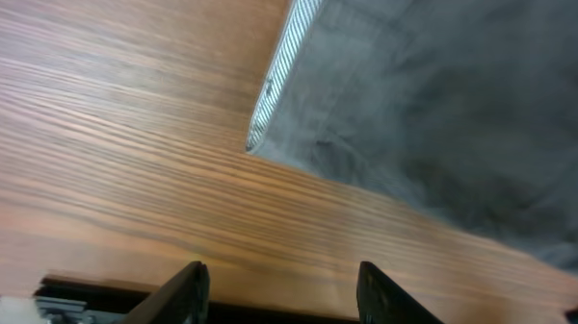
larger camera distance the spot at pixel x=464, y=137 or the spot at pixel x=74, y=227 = The spot at pixel x=74, y=227
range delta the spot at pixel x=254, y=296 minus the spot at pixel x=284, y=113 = 171 mm
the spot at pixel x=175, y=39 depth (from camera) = 161 mm
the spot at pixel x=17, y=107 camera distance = 183 mm
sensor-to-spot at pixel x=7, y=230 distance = 262 mm
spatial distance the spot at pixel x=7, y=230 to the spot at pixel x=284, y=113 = 267 mm
